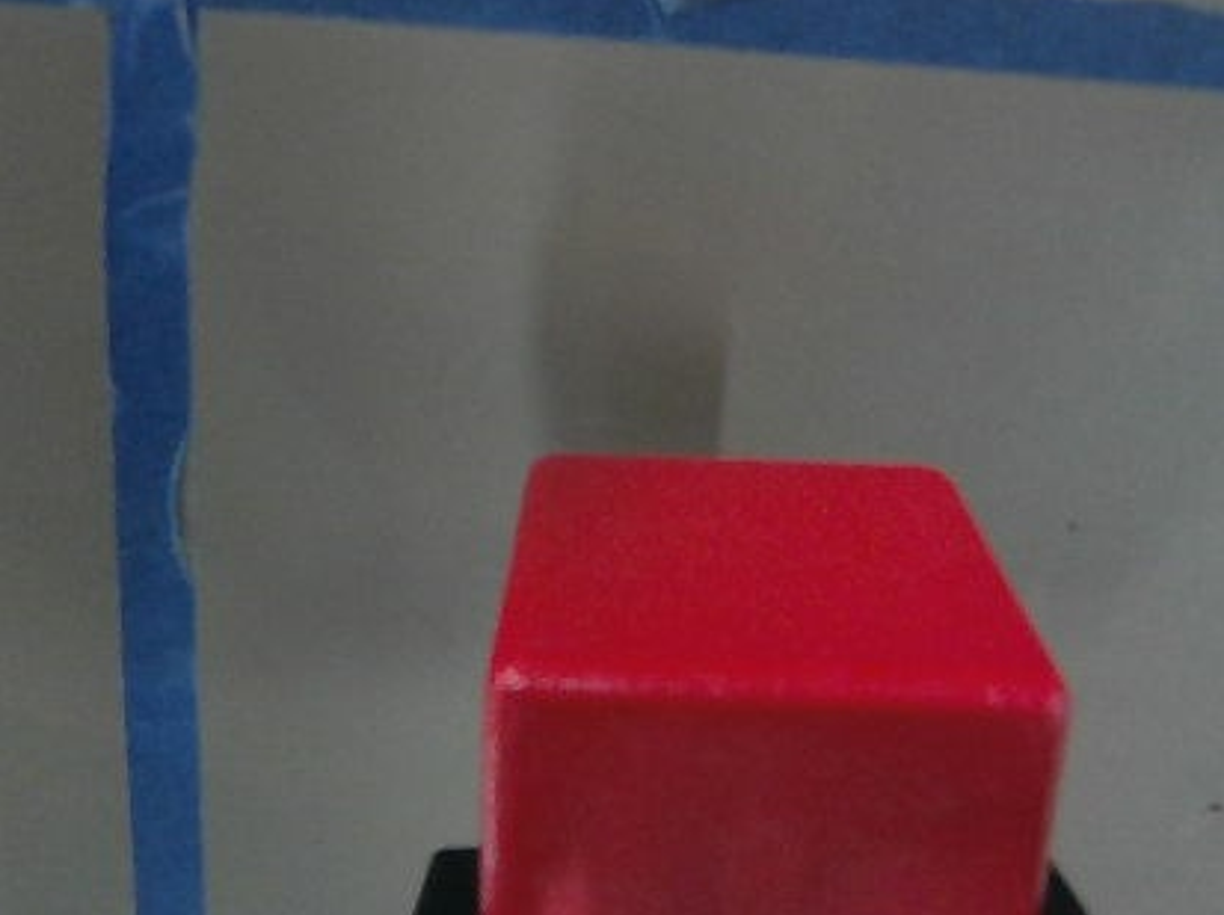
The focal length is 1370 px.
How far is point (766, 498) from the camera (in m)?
0.15
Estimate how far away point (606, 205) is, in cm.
16.7
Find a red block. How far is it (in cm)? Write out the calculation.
Location: (780, 700)
Opposite edges: (486, 782), (1052, 800)
Apparent size = √((1052 - 486)² + (800 - 782)²) = 566 px
Actual size ≈ 4.9 cm
Distance = focal length × actual size / apparent size = 1370 × 4.9 / 566 = 11.9 cm
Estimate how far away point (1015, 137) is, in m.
0.17
